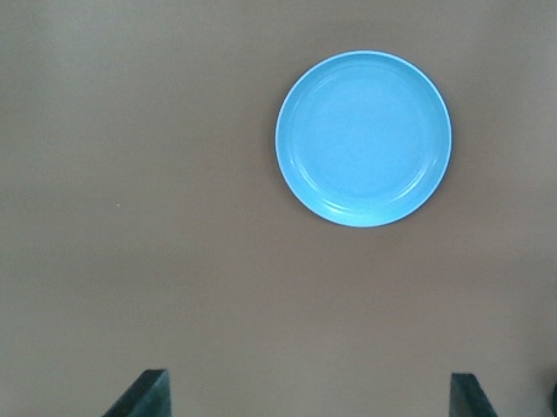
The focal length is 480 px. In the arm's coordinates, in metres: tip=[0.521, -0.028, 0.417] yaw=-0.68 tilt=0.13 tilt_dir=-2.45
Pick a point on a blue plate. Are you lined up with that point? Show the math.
Blue plate: pixel (363, 138)
Going straight down, the gripper lands at: (342, 175)
Error right in the picture: about 0.024 m
Error up in the picture: about 0.044 m
Picture right, in the arm's axes = (cos(yaw), sin(yaw)) = (cos(-0.68), sin(-0.68)) = (0.778, -0.629)
Picture up, in the arm's axes = (-sin(yaw), cos(yaw)) = (0.629, 0.778)
Move = error right * picture right + error up * picture up = 0.024 * (0.778, -0.629) + 0.044 * (0.629, 0.778) = (0.046, 0.019) m
New position = tip + move = (0.521, -0.028) + (0.046, 0.019) = (0.567, -0.009) m
Length of the move = sqrt(0.046^2 + 0.019^2) = 0.050 m
Lined up (within 0.02 m)? 0.050 >= 0.02, so no
